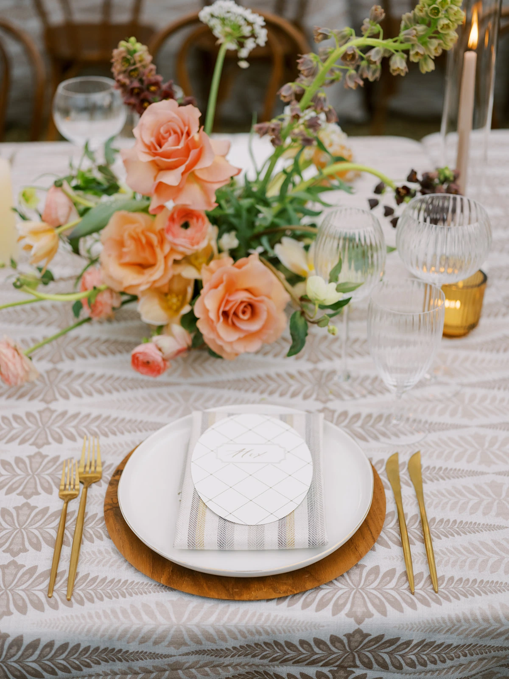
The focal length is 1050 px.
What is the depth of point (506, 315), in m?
1.432
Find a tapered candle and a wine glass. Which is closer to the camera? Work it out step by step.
Tapered candle: pixel (467, 104), depth ≈ 140.3 cm
Wine glass: pixel (443, 240), depth ≈ 125.2 cm
Compare the depths: 125.2 < 140.3
Closer to the camera: wine glass
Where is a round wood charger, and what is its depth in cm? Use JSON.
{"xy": [233, 583], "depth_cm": 103.1}
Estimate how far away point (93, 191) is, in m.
1.413
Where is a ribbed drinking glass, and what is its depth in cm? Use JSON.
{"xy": [353, 254], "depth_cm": 123.3}
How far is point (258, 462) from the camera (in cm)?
112.2
